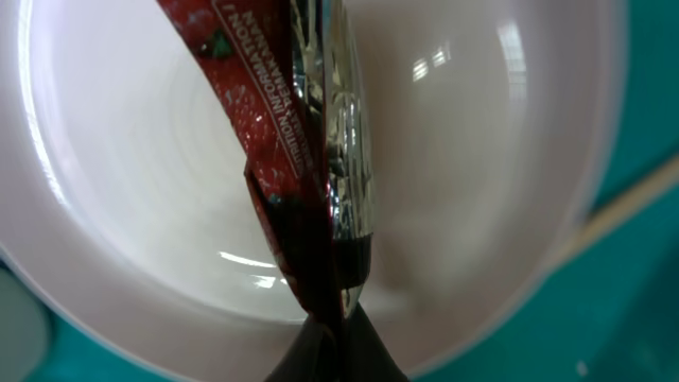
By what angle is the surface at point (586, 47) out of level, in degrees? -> 13
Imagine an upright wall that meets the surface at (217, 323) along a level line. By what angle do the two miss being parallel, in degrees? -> 46
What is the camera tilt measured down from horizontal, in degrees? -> 71
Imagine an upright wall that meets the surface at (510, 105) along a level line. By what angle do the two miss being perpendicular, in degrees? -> 18
